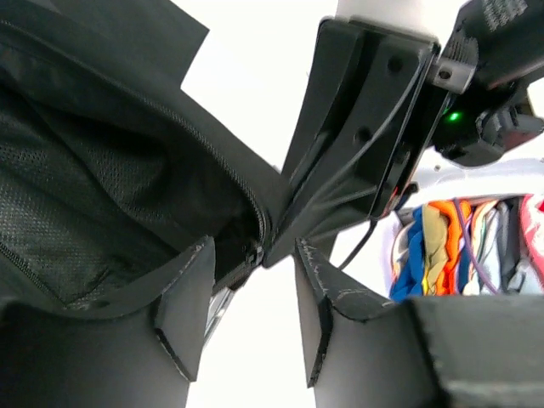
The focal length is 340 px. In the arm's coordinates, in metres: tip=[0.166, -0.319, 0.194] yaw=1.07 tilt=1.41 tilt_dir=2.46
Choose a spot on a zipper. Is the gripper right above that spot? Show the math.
Zipper: pixel (252, 252)
Going straight down, the gripper lands at: (94, 293)
Offset right in the image ≈ 0.012 m
Offset up in the image ≈ 0.002 m
Image right, in the arm's axes = (cos(yaw), sin(yaw)) = (cos(1.07), sin(1.07)) = (0.480, 0.877)
Image up, in the arm's axes = (-sin(yaw), cos(yaw)) = (-0.877, 0.480)
Move = offset right × image right + offset up × image up = 0.012 × (0.480, 0.877) + 0.002 × (-0.877, 0.480) = (0.004, 0.011) m
Goal = tip + move = (0.166, -0.319) + (0.004, 0.011) = (0.170, -0.308) m
Distance to move = √(0.004² + 0.011²) = 0.012 m
Lined up (within 0.02 m)? 0.012 < 0.02, so yes
